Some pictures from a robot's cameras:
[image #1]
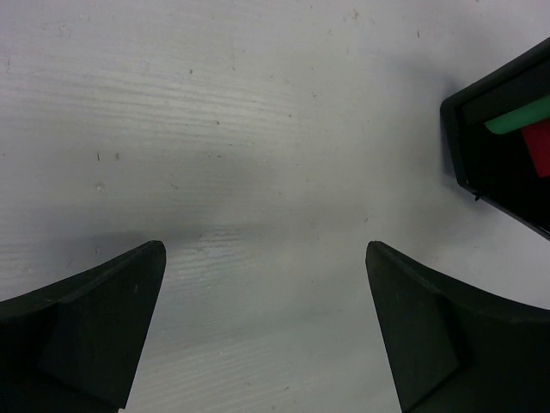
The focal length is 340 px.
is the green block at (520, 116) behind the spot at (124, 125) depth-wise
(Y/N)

Y.

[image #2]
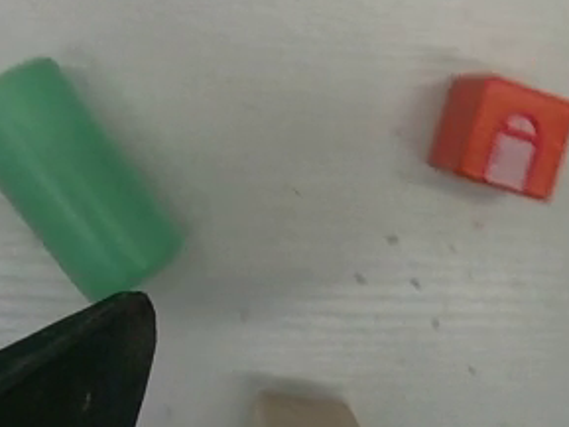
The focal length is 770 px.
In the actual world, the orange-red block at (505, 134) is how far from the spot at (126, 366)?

11.7 cm.

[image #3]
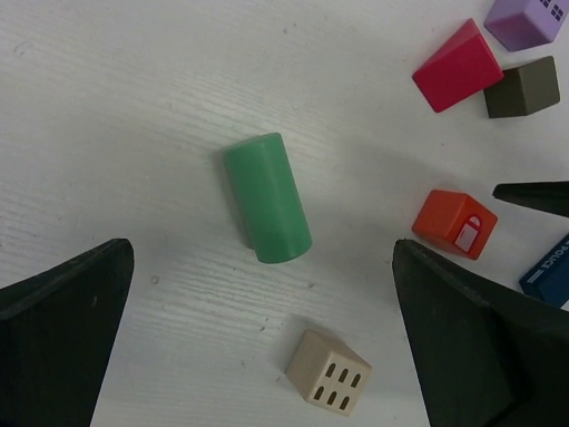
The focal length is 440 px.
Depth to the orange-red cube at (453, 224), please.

24.0 cm.

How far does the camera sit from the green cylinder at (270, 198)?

20.0 cm.

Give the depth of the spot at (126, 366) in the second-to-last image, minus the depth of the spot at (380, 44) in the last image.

-9.6 cm.

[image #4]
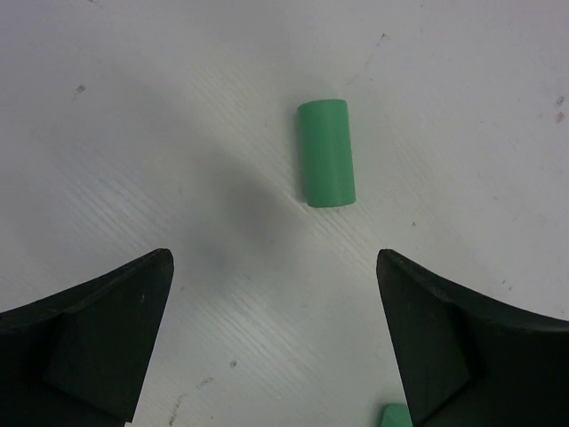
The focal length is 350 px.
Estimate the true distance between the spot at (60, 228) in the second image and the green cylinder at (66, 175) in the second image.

1.3 cm.

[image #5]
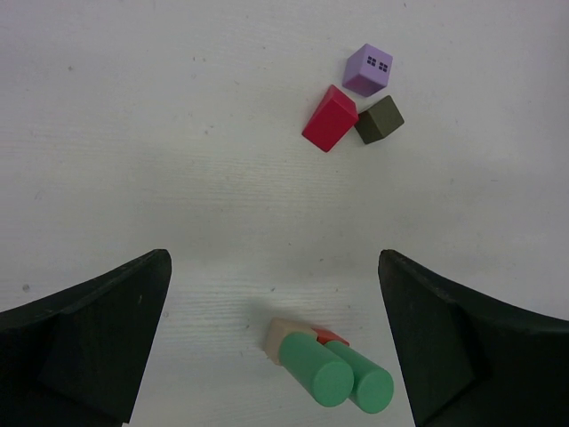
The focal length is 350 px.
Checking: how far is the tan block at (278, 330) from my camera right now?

27.0 cm.

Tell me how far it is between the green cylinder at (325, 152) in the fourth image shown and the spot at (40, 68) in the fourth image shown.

16.0 cm.

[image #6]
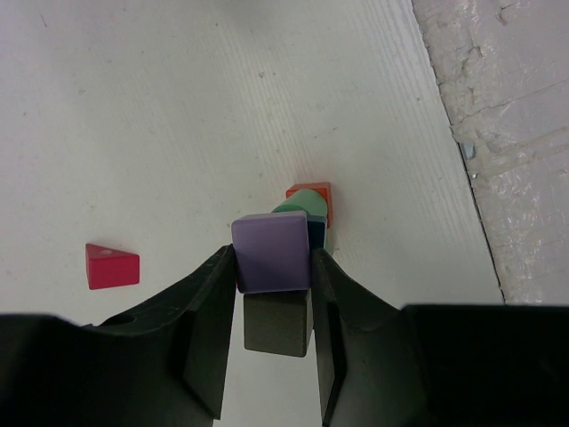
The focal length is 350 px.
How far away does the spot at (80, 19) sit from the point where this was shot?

27.9 cm.

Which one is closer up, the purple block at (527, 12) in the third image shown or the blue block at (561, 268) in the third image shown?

The purple block.

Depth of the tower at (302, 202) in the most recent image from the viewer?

20.5 cm.

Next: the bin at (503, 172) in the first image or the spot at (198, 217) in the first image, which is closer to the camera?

The spot at (198, 217) in the first image.

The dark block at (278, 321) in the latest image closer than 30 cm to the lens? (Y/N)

Y.

